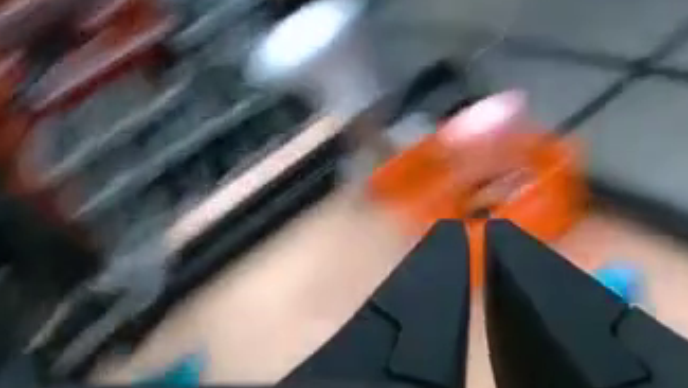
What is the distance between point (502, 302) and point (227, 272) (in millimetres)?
613

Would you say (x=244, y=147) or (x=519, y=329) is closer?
(x=519, y=329)

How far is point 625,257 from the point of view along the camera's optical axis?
1.412 feet

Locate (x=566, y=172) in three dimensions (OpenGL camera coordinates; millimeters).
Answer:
(151, 14, -454)

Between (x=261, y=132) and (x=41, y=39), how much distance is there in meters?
0.70

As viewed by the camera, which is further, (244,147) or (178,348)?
(244,147)

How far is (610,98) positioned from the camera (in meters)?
2.12

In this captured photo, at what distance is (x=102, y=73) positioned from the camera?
2.10 meters

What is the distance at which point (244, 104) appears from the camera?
7.349 feet

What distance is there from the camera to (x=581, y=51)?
2.46m

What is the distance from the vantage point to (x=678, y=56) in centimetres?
211.4

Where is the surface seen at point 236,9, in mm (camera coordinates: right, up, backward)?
(-331, 569, -2107)

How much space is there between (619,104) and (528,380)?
2.19 meters

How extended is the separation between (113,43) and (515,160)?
1.86m

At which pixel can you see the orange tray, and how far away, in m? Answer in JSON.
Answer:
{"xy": [481, 185], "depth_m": 0.498}

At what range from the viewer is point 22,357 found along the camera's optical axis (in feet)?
1.44

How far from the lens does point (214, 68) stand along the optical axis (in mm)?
2214

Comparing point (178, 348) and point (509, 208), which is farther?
point (178, 348)
